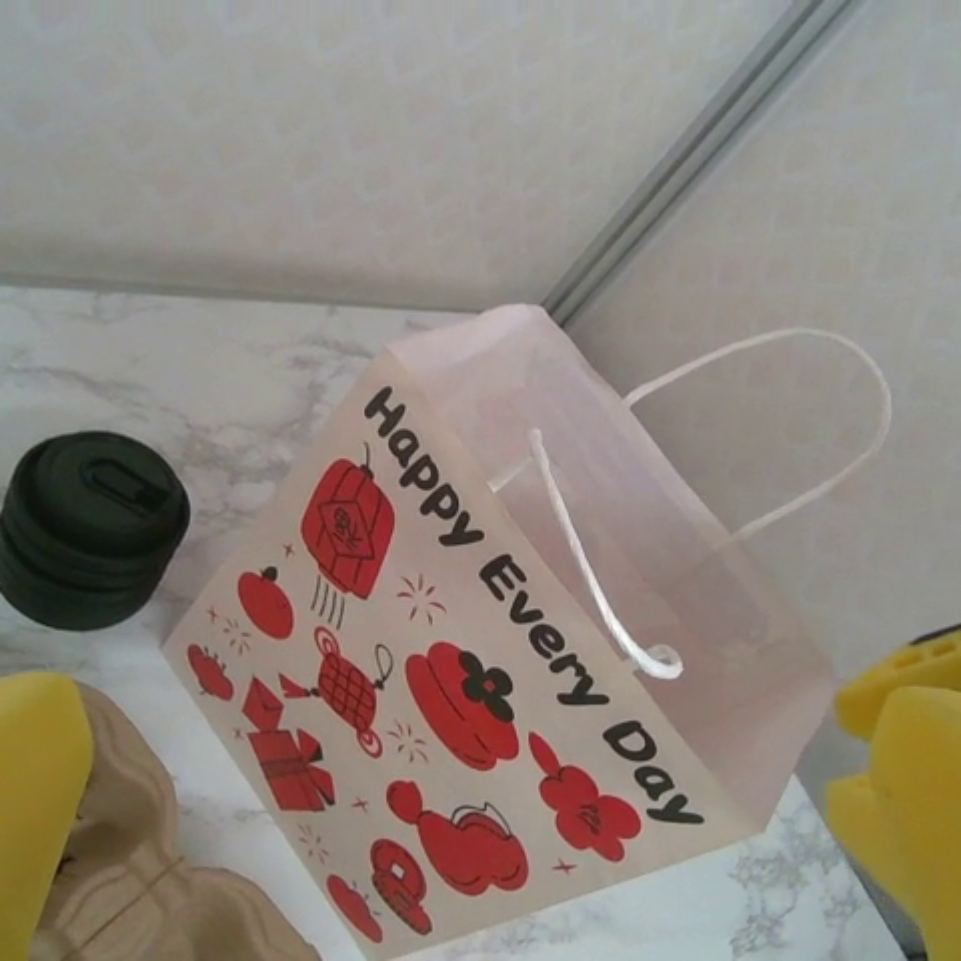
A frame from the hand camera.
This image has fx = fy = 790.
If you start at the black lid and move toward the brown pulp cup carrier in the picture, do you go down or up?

Down.

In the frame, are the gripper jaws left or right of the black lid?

Right.

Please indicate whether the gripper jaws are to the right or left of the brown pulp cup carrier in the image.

Right.

